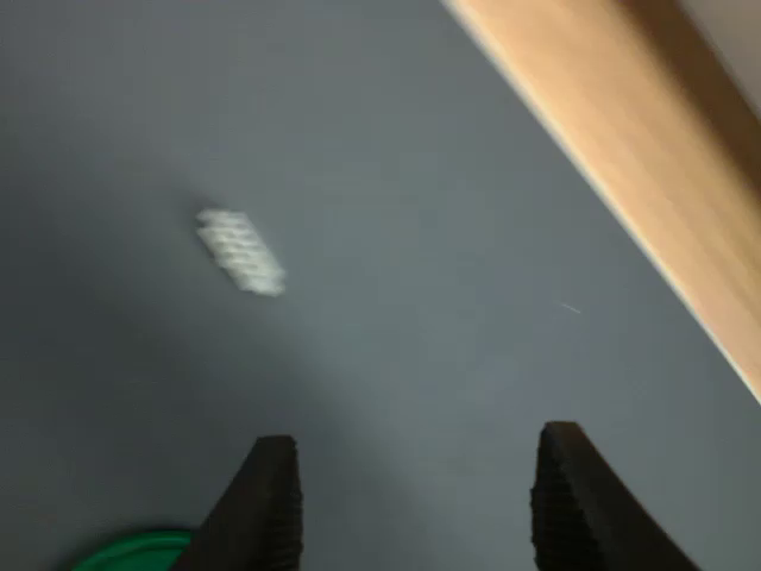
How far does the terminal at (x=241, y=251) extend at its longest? About 36 mm
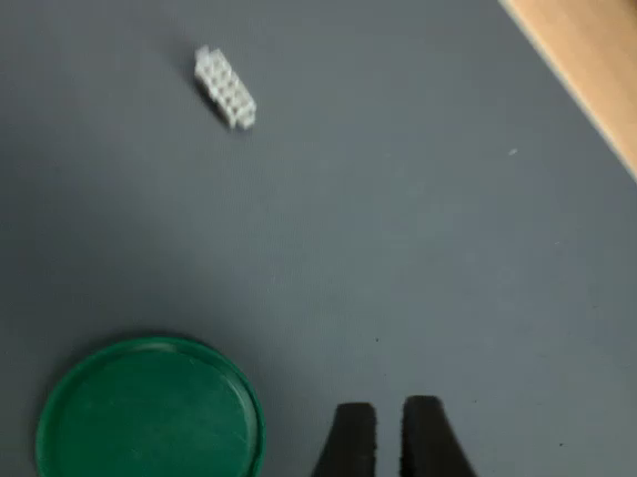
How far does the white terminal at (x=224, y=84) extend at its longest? About 35 mm
